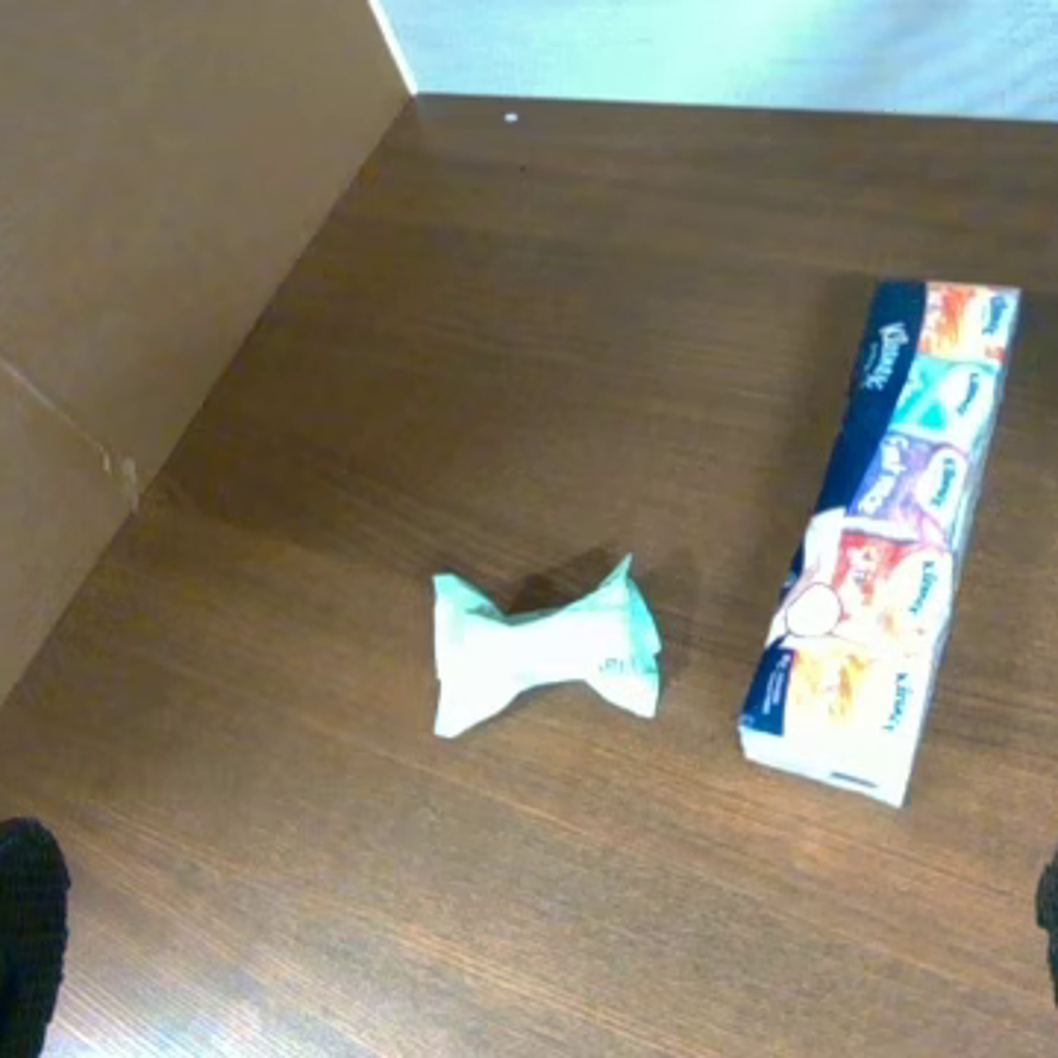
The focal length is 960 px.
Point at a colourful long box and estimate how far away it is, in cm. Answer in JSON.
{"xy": [833, 715], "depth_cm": 40.5}
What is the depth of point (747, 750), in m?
0.440
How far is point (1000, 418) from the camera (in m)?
0.516
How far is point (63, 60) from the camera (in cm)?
54.0
